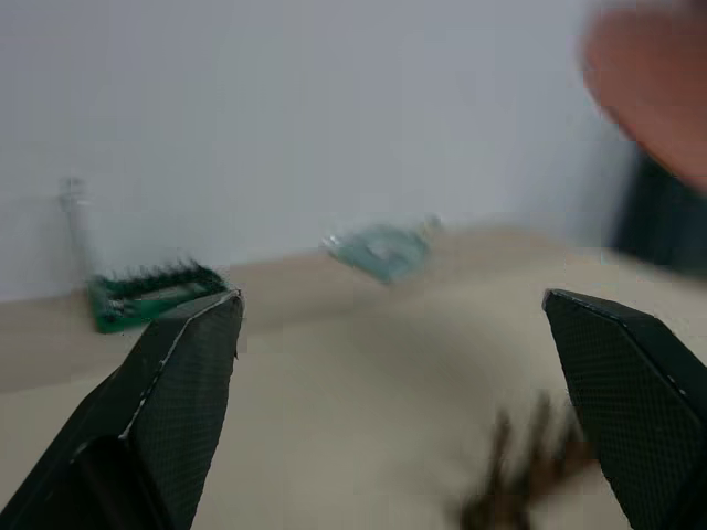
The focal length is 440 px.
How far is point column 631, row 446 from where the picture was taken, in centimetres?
Roughly 7.2 centimetres.
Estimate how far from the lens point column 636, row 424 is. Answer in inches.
I'd say 2.8 inches.
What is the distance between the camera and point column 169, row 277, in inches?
Looks like 23.1 inches.
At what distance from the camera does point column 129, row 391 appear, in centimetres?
Maybe 6.2 centimetres.
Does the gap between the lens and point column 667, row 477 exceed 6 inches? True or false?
false
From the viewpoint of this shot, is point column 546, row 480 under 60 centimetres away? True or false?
true
